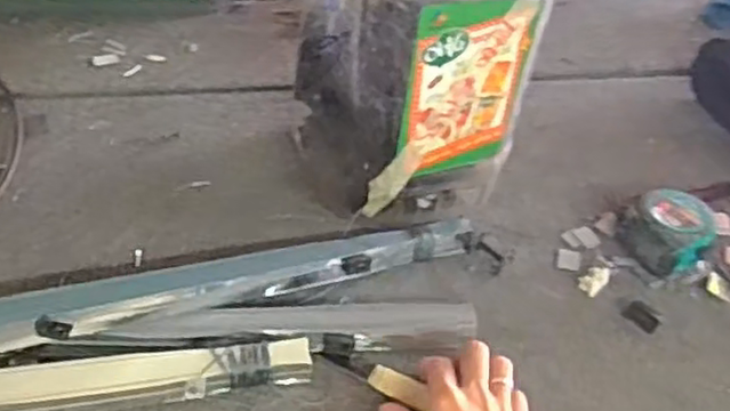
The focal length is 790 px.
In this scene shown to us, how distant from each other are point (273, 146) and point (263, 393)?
0.833ft

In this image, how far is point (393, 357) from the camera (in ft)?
1.781

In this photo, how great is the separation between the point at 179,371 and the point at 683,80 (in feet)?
1.881

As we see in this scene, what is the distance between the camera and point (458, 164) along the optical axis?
616mm

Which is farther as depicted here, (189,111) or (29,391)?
(189,111)

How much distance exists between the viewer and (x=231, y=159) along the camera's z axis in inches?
26.78

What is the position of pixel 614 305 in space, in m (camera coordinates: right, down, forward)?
(0.186, 0.076, 0.611)

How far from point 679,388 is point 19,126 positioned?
56.2 cm

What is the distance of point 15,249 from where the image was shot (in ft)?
1.872

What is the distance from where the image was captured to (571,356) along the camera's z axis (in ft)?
1.867

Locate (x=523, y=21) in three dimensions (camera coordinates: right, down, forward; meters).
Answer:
(0.104, -0.122, 0.540)

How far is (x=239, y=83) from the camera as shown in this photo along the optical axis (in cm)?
76.4

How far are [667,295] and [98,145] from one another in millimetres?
476

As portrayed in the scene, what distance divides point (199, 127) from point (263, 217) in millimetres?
129

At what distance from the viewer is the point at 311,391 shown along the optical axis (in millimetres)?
516

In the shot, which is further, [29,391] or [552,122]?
[552,122]

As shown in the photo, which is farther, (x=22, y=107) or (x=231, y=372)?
(x=22, y=107)

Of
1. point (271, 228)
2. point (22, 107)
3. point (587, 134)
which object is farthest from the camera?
point (587, 134)

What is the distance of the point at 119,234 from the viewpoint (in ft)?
1.954

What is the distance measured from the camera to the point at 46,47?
2.555 feet

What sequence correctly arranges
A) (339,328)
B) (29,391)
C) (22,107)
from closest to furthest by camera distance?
(29,391), (339,328), (22,107)

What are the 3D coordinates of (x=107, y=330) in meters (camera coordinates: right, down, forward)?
(-0.169, 0.082, 0.506)

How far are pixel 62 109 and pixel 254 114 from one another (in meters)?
0.173
